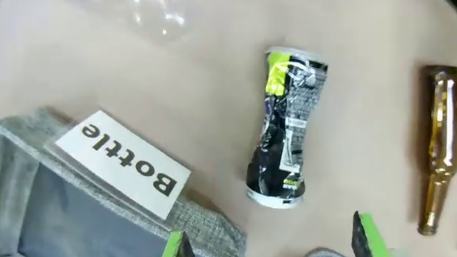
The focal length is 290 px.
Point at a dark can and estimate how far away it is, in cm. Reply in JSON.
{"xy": [285, 134], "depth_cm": 23.9}
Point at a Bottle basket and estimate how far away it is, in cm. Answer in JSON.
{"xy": [210, 227], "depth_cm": 24.9}
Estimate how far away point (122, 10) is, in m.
0.240
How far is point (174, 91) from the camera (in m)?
0.264
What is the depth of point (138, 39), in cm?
24.9
